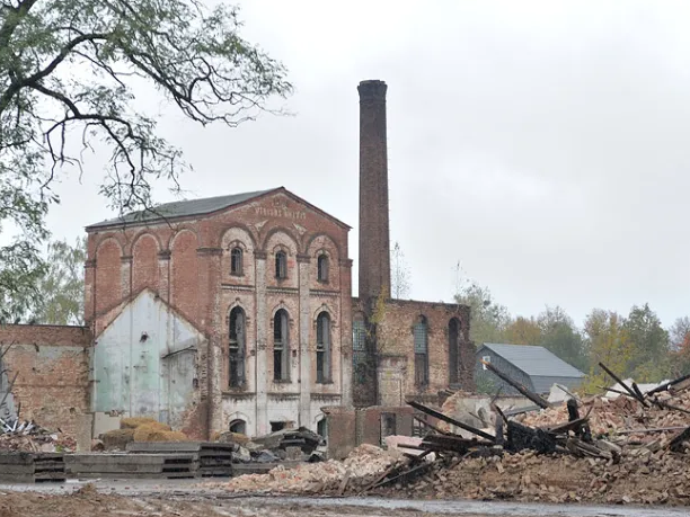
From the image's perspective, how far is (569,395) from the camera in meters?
28.6

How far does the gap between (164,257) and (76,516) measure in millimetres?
32462

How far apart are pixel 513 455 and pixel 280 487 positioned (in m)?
4.54

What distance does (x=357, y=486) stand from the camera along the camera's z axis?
71.6 ft

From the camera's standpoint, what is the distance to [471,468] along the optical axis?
21.0 meters

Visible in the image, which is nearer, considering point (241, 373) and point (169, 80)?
point (169, 80)

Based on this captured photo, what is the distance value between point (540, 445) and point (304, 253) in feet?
94.2

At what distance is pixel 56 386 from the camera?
45688mm

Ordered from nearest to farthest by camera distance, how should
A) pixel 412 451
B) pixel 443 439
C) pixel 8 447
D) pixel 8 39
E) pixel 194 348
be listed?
pixel 8 39
pixel 443 439
pixel 412 451
pixel 8 447
pixel 194 348

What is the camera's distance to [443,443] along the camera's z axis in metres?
21.7

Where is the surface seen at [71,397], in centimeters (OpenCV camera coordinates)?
(-1001, 508, 4620)

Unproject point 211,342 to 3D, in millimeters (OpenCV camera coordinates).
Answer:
(-4753, 3009, 45008)

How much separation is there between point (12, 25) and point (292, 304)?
32.0 meters

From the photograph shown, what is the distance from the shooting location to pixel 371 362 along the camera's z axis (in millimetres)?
51179

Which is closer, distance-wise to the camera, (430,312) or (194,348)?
(194,348)

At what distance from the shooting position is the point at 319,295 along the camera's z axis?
4921 centimetres

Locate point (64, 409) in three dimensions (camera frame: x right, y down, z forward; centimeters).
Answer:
(-1017, 549, 4579)

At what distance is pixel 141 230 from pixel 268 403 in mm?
7989

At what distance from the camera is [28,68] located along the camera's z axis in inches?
667

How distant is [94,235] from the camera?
160 ft

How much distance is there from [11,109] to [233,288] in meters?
28.8

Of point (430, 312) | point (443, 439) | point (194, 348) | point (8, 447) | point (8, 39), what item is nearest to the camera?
point (8, 39)

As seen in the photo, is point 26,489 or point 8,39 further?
point 26,489
